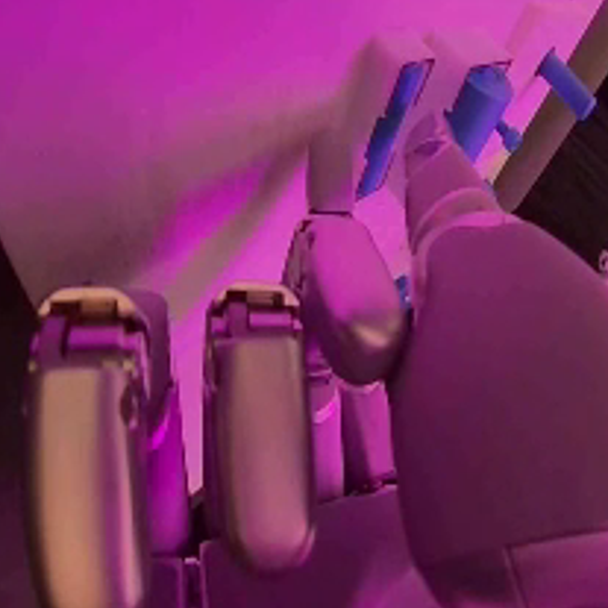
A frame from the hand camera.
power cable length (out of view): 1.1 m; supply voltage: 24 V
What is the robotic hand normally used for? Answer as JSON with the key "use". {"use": "gripping and handling objects"}
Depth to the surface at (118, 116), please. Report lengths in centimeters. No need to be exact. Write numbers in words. Eight centimetres.
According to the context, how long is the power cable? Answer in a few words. 1.1 m long
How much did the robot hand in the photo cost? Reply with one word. Unknown
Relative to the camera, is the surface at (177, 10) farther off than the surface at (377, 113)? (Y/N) N.
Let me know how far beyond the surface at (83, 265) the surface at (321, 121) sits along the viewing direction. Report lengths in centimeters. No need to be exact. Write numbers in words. Three centimetres.
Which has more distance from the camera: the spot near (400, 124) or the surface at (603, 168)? The surface at (603, 168).
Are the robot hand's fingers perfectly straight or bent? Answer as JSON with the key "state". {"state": "bent"}
